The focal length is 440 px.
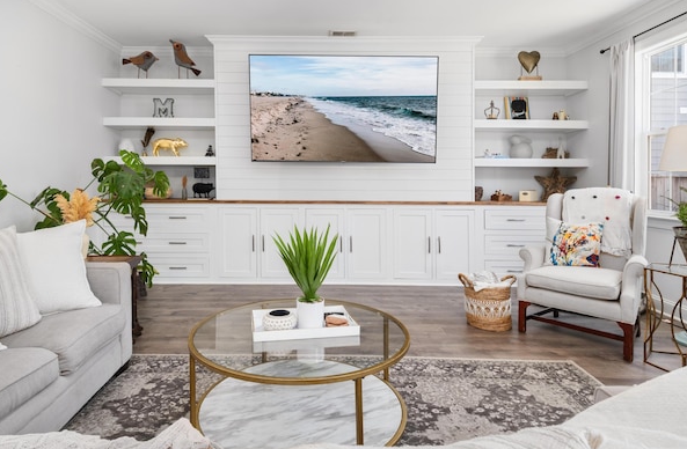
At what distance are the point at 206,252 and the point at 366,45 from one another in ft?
9.29

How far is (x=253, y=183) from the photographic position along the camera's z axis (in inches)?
192

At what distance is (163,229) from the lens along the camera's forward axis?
472 centimetres

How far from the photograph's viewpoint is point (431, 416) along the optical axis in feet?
6.58

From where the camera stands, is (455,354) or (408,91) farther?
(408,91)

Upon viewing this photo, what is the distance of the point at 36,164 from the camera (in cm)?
367

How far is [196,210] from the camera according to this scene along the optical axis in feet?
15.5

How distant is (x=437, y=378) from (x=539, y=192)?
3569 millimetres

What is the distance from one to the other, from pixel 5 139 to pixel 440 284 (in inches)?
160

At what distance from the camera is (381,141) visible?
4695 mm

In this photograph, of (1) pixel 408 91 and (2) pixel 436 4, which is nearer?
(2) pixel 436 4

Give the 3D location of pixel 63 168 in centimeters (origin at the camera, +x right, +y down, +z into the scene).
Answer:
(-258, -52, 406)

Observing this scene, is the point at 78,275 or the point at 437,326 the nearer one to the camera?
the point at 78,275

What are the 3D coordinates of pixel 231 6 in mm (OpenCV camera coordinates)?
(-997, -1939, 3887)

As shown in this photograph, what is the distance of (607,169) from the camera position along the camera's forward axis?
14.7ft

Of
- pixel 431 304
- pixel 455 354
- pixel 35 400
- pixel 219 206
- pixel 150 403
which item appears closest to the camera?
pixel 35 400

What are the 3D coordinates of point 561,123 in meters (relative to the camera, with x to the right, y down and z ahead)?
(2.37, -1.10, 4.75)

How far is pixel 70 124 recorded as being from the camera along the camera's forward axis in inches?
163

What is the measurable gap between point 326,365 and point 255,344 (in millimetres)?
360

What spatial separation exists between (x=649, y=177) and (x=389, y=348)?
358 cm

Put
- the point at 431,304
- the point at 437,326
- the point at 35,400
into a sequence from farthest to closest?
the point at 431,304 → the point at 437,326 → the point at 35,400

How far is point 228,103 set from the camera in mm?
4802

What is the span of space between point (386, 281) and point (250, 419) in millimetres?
3121
